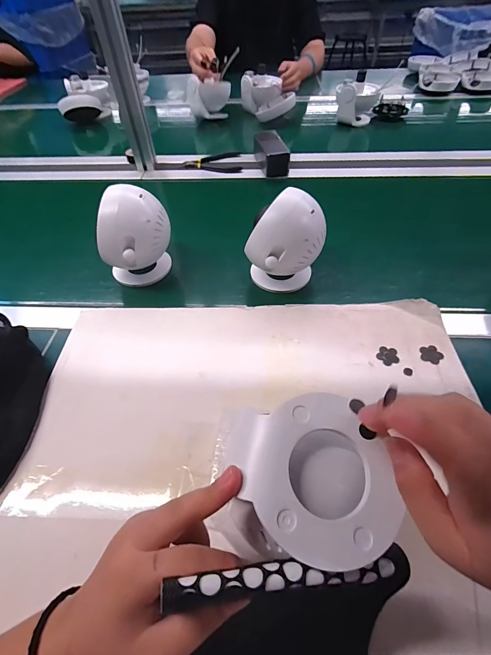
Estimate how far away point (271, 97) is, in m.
0.882
